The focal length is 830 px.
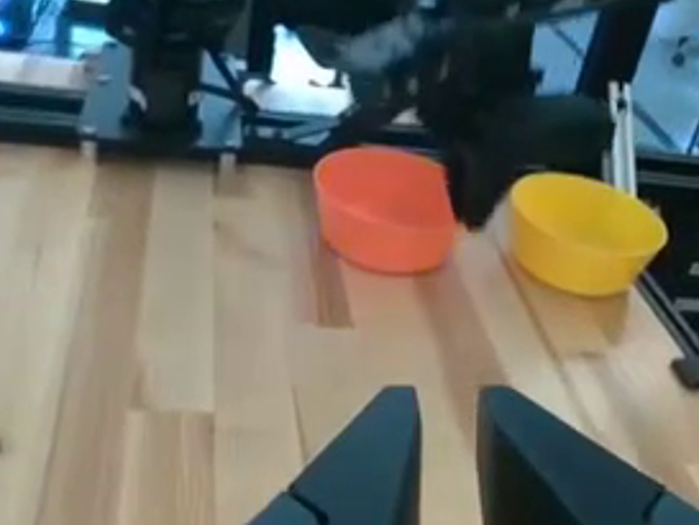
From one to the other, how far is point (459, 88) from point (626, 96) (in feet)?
0.983

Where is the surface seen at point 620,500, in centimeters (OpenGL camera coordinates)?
(2.4, -2.1, -7.1)

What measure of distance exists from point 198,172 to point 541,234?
27.7 centimetres

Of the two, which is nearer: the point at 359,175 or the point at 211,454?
the point at 211,454

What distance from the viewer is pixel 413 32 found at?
0.466m

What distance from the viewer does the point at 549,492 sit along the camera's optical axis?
0.245 feet

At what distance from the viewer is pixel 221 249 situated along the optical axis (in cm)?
58.3

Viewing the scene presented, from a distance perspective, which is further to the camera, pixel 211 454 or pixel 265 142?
pixel 265 142

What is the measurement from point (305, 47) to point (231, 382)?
2091mm

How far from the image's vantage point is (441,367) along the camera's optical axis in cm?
51.1

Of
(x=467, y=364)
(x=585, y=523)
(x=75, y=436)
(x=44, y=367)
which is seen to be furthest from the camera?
(x=467, y=364)

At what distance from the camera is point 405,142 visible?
757 millimetres

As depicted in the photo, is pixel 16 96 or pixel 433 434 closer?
pixel 433 434

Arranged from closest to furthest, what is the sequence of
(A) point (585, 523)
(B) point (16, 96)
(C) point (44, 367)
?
1. (A) point (585, 523)
2. (C) point (44, 367)
3. (B) point (16, 96)

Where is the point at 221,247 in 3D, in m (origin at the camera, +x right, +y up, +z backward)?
(-0.089, 0.010, -0.586)

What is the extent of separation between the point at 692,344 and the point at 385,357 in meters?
0.232

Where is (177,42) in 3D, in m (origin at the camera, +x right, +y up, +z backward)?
(-0.130, 0.167, -0.641)

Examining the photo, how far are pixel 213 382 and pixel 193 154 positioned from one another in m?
0.267

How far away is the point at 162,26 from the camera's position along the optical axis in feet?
2.066

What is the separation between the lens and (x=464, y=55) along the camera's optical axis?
460 mm

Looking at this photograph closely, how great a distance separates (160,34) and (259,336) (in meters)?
0.265

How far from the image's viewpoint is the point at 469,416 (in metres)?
0.477

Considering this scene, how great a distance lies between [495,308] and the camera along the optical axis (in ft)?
1.897
